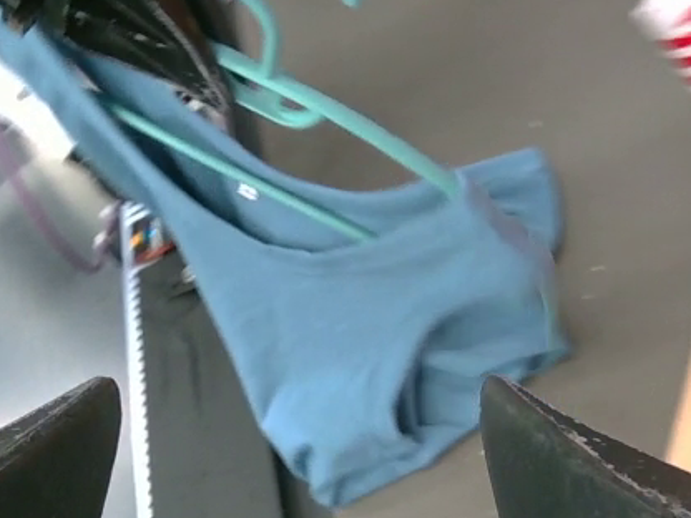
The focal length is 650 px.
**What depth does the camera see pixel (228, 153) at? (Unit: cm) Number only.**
33.8

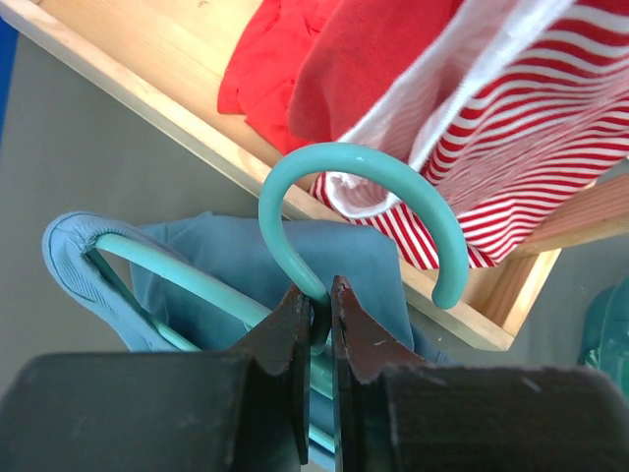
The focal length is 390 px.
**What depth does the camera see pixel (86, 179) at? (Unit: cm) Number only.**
35.8

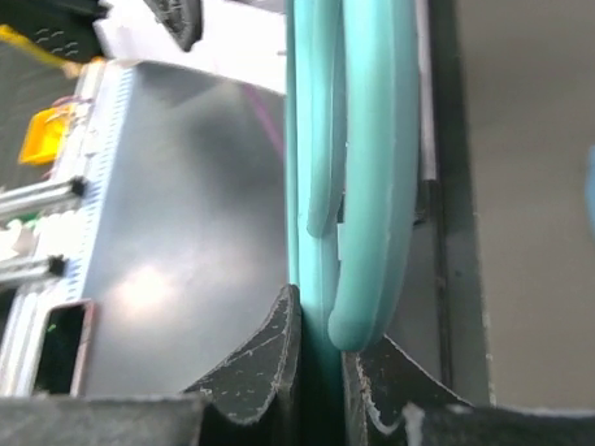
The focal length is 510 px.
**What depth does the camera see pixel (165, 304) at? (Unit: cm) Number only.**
60.8

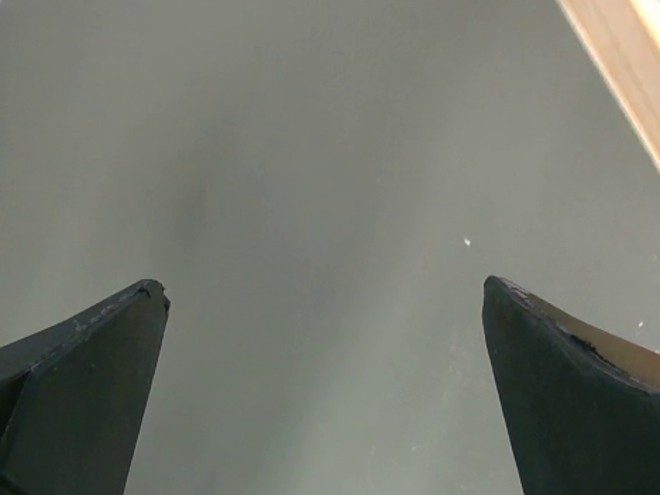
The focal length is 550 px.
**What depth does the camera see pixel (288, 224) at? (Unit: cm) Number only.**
33.1

